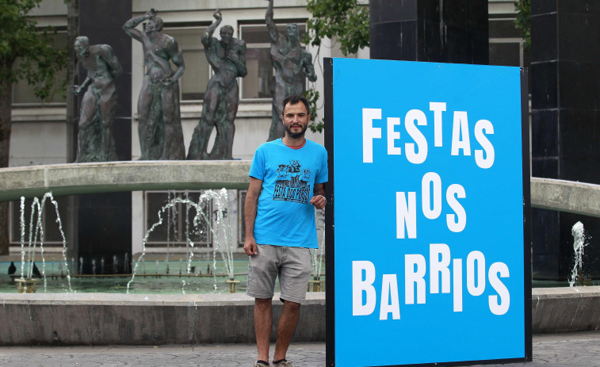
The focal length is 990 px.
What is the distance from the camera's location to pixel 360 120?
17.9ft

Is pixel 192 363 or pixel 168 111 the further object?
pixel 168 111

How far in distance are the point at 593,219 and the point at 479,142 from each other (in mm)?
9005

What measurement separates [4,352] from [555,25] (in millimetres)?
9666

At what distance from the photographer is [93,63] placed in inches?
582

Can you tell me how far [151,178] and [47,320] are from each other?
4582 millimetres

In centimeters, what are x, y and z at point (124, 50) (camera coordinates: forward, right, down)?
(1648, -291, -221)

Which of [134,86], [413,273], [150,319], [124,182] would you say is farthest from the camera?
[134,86]

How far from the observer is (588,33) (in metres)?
14.2

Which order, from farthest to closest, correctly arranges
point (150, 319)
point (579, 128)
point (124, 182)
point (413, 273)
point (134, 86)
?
point (134, 86)
point (579, 128)
point (124, 182)
point (150, 319)
point (413, 273)

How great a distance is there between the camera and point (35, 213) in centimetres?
2794

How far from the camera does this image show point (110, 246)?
16391mm

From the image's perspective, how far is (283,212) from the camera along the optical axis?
5.71 meters

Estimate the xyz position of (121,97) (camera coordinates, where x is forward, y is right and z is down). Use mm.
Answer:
(16328, -2930, -1406)

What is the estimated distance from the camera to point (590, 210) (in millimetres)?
10930

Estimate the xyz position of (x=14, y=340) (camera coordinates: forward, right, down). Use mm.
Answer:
(7336, -2106, 1158)

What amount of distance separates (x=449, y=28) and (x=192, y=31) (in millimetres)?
16604

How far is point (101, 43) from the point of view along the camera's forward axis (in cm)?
1620

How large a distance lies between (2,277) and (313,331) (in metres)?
8.76

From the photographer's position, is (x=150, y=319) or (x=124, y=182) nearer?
(x=150, y=319)

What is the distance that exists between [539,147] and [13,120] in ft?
56.0

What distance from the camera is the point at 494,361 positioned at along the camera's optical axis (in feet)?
18.9
